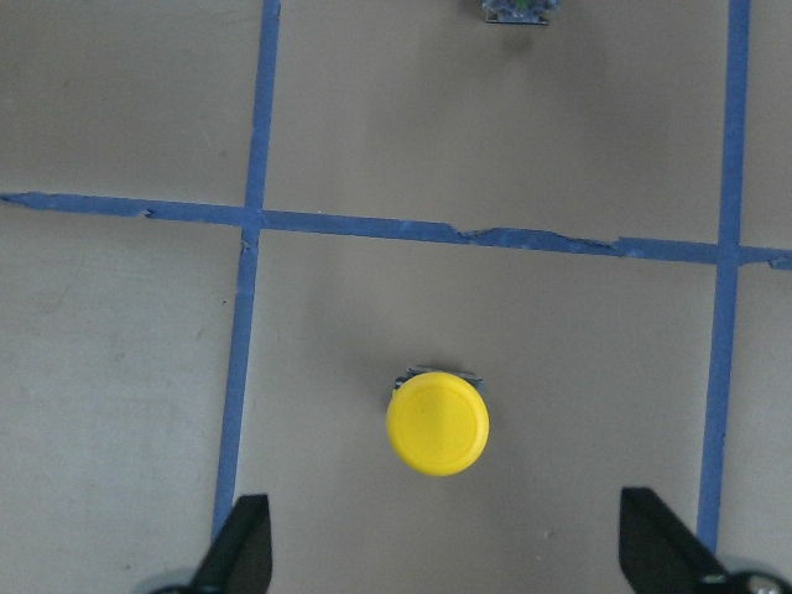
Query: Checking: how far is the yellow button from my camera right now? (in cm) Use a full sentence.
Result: The depth at the yellow button is 24.9 centimeters.
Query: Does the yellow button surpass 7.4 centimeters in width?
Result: no
